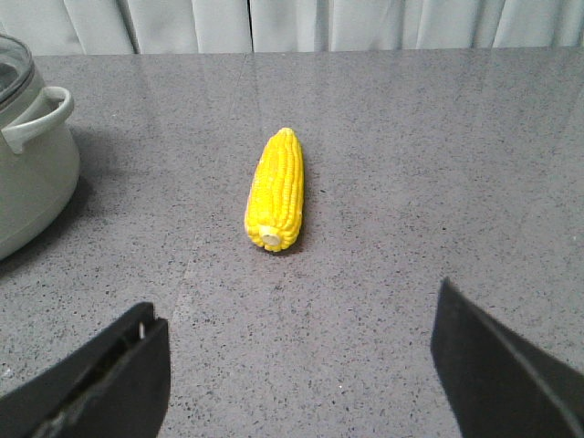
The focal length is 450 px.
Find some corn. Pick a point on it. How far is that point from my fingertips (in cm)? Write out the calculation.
Where the fingertips would meet: pixel (300, 331), depth ≈ 11.7 cm
Corn: pixel (276, 192), depth ≈ 40.7 cm
Forward = object depth − fingertip depth = 40.7 − 11.7 = 29.0 cm
Right of the fingertips ≈ -1.4 cm
Down from the fingertips ≈ -4.7 cm
Total distance = √(forward² + right² + down²) = √(29.0² + (-1.4)² + (-4.7)²) = 29.4 cm
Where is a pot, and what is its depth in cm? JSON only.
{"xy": [39, 154], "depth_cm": 39.4}
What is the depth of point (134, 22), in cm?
72.5
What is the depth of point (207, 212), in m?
0.46
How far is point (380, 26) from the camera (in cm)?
71.7
